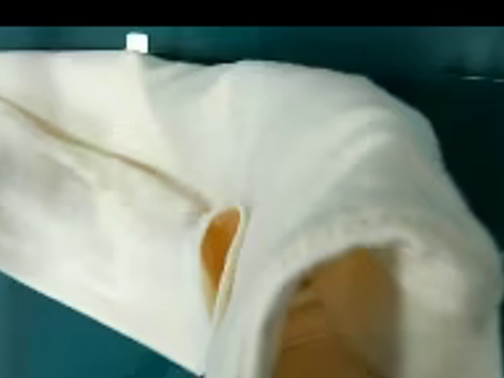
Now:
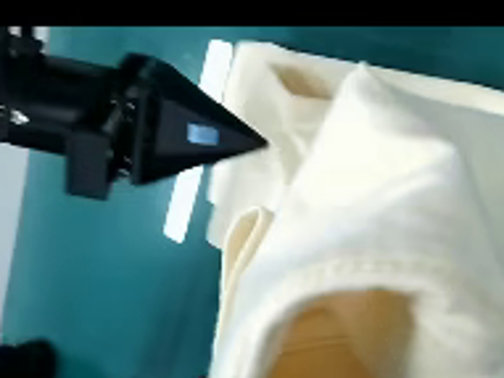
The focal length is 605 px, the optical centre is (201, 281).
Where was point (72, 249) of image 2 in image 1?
out of view
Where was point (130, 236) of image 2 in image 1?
out of view
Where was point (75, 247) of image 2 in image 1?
out of view
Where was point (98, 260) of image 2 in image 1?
out of view
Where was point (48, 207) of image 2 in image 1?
out of view
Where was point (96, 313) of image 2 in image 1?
out of view
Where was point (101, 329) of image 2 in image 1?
out of view
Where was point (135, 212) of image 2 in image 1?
out of view
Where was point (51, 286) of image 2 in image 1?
out of view
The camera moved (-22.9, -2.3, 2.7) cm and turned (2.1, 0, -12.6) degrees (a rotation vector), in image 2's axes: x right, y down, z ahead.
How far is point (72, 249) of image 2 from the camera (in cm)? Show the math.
In image 1: out of view, so can't triangulate
Estimated depth ~ 74.7 cm
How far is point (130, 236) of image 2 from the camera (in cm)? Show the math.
In image 1: out of view, so can't triangulate
Estimated depth ~ 66.1 cm
